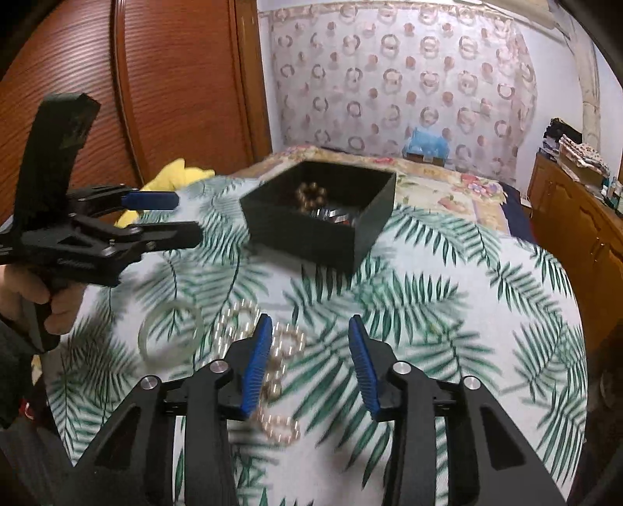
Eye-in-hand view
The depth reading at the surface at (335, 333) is 17.4 cm.
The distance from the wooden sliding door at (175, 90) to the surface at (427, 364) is 124.4 cm.
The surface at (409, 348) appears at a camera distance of 15.6 cm.
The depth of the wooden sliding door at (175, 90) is 74.0 cm.
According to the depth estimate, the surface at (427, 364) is 14.4 cm from the camera.
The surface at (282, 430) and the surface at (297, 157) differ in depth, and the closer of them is the surface at (282, 430).
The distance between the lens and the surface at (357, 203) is 29.6 cm.
